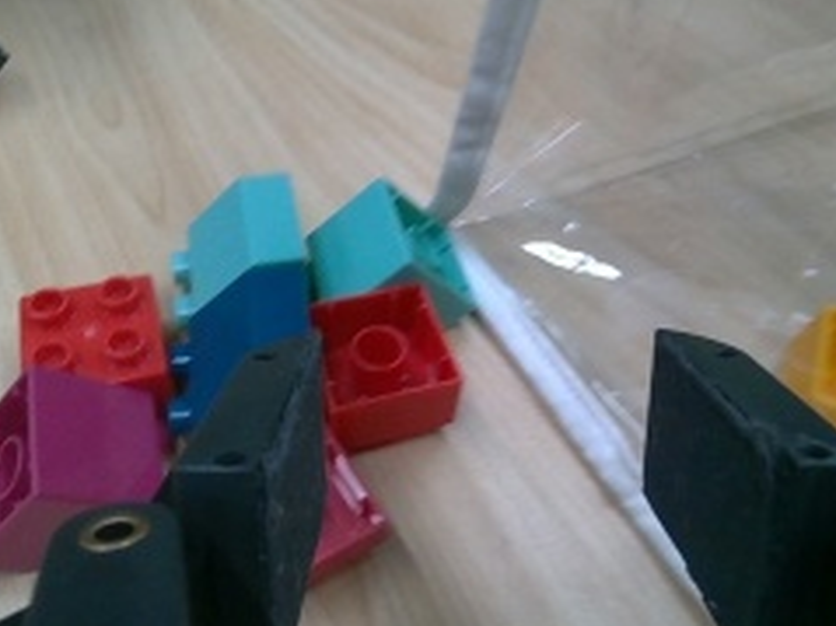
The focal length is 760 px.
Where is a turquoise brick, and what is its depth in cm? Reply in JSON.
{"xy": [383, 246], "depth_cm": 19.2}
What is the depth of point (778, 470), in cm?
7.2
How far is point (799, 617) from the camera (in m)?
0.074
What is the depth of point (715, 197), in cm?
25.8
